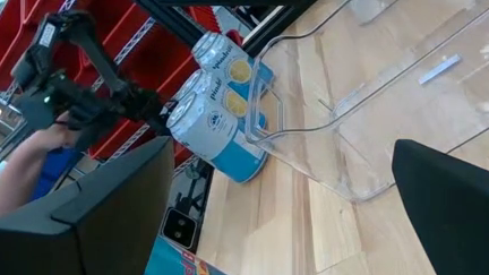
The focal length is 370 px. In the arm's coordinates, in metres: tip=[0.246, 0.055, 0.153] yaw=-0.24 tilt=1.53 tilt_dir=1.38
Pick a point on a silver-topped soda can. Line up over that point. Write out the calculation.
Silver-topped soda can: pixel (202, 125)
Spot straight below the gripper: below the picture
Gap right in the picture ≈ -0.160 m
Gap up in the picture ≈ 0.276 m
Picture right, in the arm's axes = (cos(yaw), sin(yaw)) = (cos(-0.24), sin(-0.24)) = (0.971, -0.238)
Picture up, in the arm's axes = (-sin(yaw), cos(yaw)) = (0.238, 0.971)
Move = gap right · picture right + gap up · picture up = -0.160 · (0.971, -0.238) + 0.276 · (0.238, 0.971) = (-0.090, 0.306) m
Goal = tip + move = (0.246, 0.055) + (-0.090, 0.306) = (0.156, 0.361) m
Distance to move = √((-0.090)² + 0.306²) = 0.319 m
Lined up already (within 0.02 m)? 0.319 ≥ 0.02, so no
